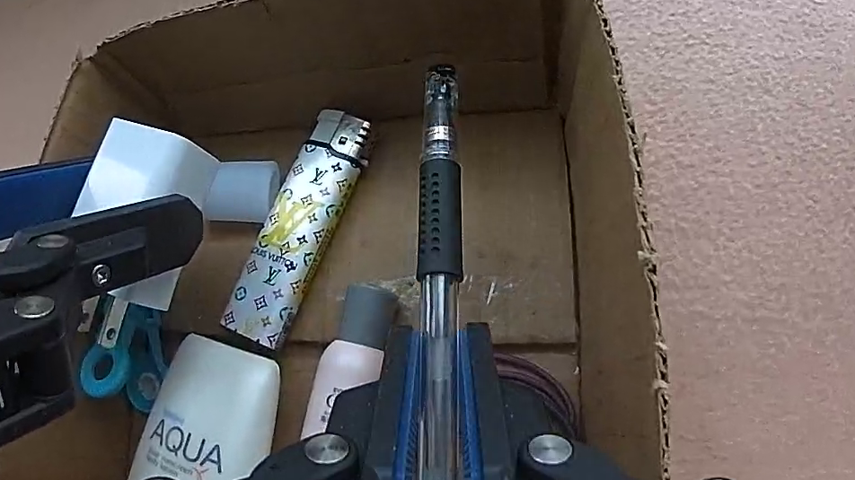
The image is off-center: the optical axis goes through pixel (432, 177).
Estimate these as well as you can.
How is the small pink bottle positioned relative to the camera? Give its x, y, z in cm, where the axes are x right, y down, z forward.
(-2.4, 4.5, 14.5)
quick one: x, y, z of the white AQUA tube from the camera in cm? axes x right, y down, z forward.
(-6.3, 6.6, 13.6)
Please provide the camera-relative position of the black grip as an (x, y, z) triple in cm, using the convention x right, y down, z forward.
(0.2, 0.7, 12.3)
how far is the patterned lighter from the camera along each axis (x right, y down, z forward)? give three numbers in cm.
(-4.0, 1.5, 16.6)
